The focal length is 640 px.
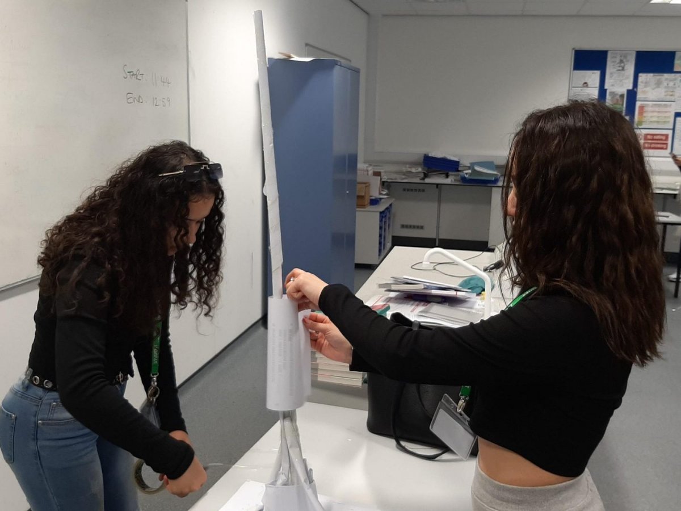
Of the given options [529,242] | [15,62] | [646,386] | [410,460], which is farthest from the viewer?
[646,386]

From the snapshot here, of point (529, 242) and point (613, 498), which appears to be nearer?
point (529, 242)

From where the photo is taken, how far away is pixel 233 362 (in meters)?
3.75

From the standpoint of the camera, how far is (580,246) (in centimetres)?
91

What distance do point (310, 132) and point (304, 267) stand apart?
0.94 meters

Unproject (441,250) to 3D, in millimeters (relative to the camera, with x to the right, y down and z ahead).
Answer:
(378, -20, 2377)

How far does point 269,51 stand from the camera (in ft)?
14.3

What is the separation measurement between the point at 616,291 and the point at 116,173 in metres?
1.01

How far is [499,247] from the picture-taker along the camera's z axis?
269 centimetres

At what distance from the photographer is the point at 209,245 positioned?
59.3 inches

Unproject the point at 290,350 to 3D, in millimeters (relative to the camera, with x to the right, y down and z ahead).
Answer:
(-75, 143, 971)

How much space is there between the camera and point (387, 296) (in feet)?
8.18

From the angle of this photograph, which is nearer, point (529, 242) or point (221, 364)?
point (529, 242)

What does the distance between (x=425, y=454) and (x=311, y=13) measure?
4.49 meters

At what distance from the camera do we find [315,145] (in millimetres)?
4266

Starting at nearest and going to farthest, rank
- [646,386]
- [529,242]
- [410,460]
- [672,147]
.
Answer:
1. [529,242]
2. [410,460]
3. [646,386]
4. [672,147]

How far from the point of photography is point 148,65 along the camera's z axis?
281cm

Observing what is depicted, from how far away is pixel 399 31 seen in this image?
741cm

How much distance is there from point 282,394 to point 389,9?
6.78m

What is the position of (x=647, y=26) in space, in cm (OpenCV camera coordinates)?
(334, -249, 683)

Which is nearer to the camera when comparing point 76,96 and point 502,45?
point 76,96

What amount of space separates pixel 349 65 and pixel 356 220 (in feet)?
4.86

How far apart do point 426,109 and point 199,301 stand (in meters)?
6.35
